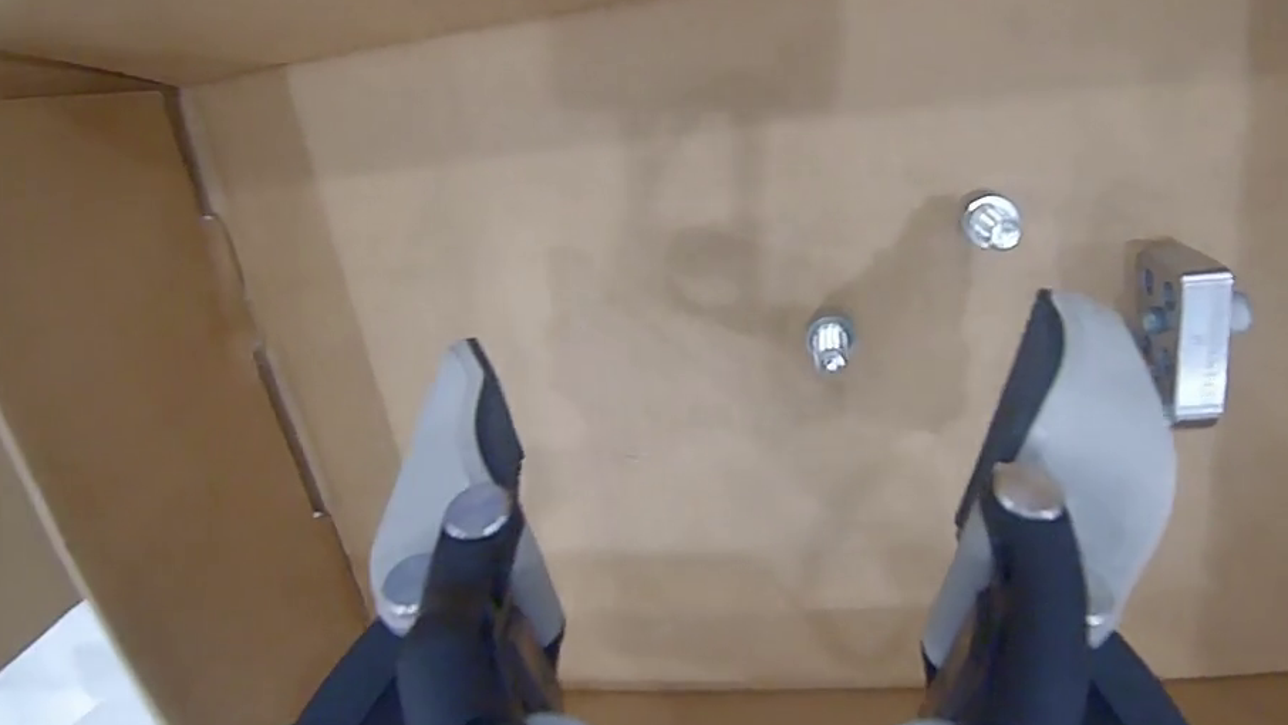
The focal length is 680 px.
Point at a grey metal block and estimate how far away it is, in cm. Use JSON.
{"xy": [1184, 334], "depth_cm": 14.1}
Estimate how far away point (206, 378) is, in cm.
16.8
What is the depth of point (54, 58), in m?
0.135
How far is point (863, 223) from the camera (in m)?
0.162
